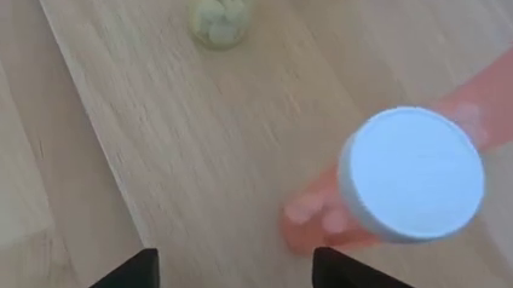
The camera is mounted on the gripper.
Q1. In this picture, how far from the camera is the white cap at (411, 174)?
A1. Approximately 6.9 cm

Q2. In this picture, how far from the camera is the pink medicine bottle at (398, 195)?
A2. Approximately 6.8 cm

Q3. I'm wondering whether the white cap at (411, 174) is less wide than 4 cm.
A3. Yes

